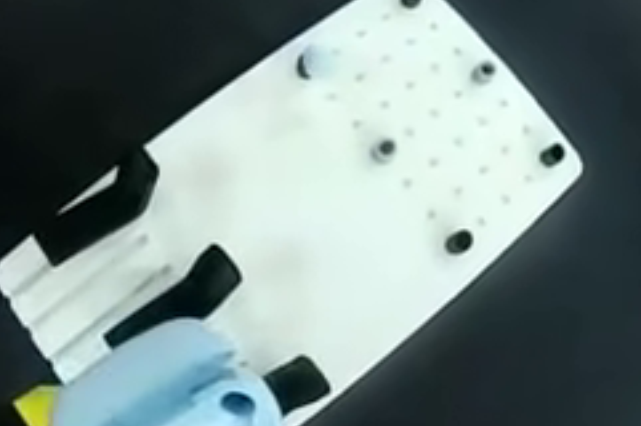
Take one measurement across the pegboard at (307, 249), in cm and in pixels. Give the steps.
Physical size ~ 15.9 cm
Edges: (196, 106), (387, 352)
Size in the image = sqrt((387 - 196)**2 + (352 - 106)**2) = 311 px
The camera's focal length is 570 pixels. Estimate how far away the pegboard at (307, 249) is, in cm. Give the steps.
Distance = focal length * physical size / size in the image = 570 * 15.9 / 311 = 29.1 cm
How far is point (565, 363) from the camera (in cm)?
27.1
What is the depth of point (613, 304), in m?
0.275
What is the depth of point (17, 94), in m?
0.293
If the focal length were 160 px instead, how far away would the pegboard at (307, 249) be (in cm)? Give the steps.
Distance = focal length * physical size / size in the image = 160 * 15.9 / 311 = 8.2 cm
